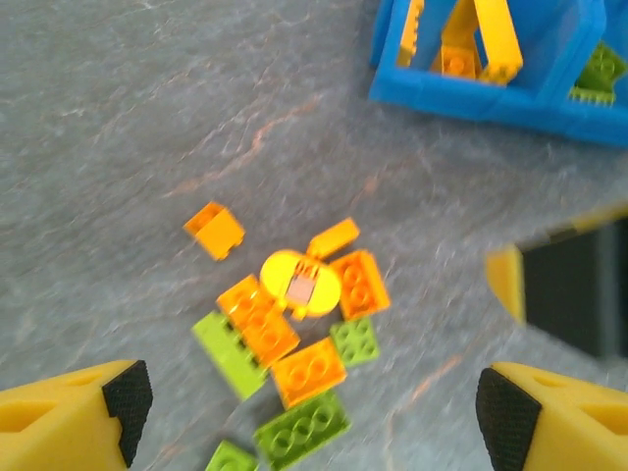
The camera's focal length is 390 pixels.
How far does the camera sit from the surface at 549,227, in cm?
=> 36.6 centimetres
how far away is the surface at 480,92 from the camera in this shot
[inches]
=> 13.2 inches
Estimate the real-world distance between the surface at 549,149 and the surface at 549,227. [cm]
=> 8.6 centimetres
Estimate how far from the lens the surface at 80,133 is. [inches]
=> 13.5 inches
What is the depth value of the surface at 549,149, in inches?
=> 15.4 inches
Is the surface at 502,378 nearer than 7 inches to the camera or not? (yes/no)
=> yes
